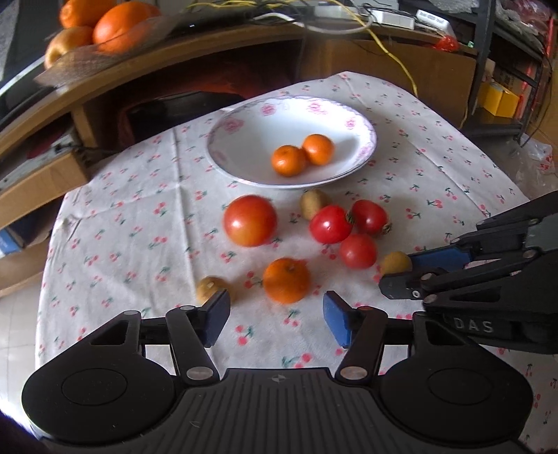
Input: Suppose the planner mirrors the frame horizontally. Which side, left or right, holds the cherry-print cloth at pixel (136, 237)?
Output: Right.
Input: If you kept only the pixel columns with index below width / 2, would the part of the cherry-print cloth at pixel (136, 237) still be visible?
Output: Yes.
